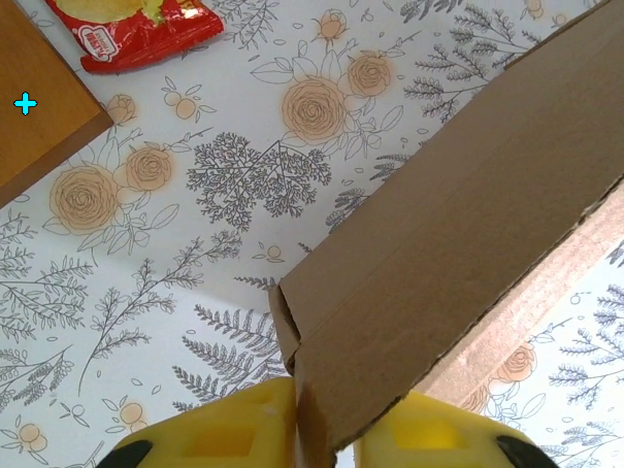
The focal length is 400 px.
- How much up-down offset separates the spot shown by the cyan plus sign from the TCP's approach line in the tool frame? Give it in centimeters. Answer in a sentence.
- In the wrist view, the vertical jog that puts the tool tip in line with the spot shown by the cyan plus sign is 4.8 centimeters up.
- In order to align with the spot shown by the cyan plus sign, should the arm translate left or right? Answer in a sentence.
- With respect to the fingers, the spot shown by the cyan plus sign is located on the left.
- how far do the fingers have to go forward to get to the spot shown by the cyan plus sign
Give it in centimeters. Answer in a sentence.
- The remaining forward travel before the fingers are even with the spot shown by the cyan plus sign is 16.2 centimeters.
